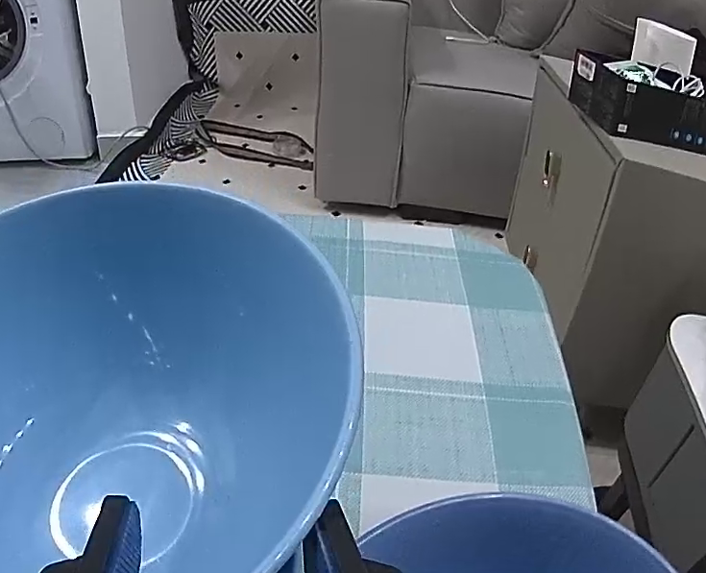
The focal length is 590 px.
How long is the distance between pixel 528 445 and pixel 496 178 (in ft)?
3.33

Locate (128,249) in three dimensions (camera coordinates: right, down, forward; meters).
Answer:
(-0.077, -0.014, 0.193)

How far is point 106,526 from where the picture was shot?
0.305 ft

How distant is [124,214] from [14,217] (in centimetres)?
4.0

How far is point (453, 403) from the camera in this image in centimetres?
34.8

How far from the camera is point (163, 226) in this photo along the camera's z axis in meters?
0.19

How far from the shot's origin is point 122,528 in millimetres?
94

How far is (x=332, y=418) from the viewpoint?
130 mm

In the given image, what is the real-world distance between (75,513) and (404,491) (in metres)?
0.17

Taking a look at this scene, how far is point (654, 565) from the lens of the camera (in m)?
0.18

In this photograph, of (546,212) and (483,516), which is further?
(546,212)

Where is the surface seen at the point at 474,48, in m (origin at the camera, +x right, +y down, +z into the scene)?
(0.335, -0.610, 1.408)

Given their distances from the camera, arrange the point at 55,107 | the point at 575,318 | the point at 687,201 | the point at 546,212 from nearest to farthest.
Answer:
1. the point at 687,201
2. the point at 575,318
3. the point at 546,212
4. the point at 55,107

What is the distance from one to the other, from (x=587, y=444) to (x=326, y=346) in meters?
0.87

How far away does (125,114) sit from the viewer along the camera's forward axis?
1504mm

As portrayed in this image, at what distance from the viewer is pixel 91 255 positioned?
0.19 meters

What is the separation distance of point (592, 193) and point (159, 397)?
628mm

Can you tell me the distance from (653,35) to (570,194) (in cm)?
32.0

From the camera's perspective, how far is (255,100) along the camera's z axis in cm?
194.1

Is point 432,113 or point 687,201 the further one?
point 432,113

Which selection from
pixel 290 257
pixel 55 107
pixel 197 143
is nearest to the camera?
pixel 290 257

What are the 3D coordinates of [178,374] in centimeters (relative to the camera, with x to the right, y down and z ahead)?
(-6.1, 3.1, 19.9)

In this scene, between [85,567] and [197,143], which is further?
[197,143]
